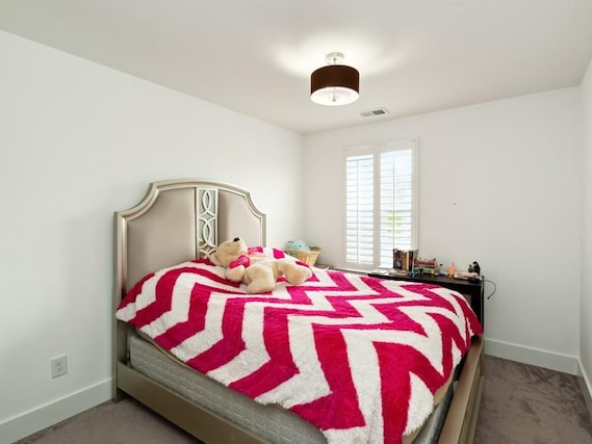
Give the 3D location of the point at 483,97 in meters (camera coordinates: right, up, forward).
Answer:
(1.64, 1.09, 2.91)

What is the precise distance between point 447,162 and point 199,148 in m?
2.38

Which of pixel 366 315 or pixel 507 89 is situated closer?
pixel 366 315

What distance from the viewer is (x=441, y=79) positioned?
8.28 feet

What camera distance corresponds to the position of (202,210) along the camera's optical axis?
2.85 metres

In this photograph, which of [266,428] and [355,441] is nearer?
[355,441]

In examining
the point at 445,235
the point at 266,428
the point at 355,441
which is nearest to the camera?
the point at 355,441

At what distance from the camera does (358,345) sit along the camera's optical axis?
1393 mm

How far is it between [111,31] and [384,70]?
1.73 m

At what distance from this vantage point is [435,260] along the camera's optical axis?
10.9 ft

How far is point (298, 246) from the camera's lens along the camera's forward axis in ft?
12.6

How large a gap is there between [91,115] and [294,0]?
1.57m

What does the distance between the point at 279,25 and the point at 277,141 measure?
208cm

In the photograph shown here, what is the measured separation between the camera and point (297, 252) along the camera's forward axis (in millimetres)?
3736

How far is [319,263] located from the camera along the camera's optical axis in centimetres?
418

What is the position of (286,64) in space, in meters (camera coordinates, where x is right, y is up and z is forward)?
(-0.06, 1.07, 2.28)

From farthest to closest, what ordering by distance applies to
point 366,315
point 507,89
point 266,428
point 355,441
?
1. point 507,89
2. point 366,315
3. point 266,428
4. point 355,441

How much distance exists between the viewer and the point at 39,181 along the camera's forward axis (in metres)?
2.04

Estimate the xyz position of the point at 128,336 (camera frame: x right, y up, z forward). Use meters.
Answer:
(-1.19, -0.82, 2.39)

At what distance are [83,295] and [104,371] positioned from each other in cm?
58

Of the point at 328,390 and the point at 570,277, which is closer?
the point at 328,390

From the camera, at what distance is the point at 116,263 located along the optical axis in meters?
2.33

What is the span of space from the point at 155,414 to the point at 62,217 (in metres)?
1.40
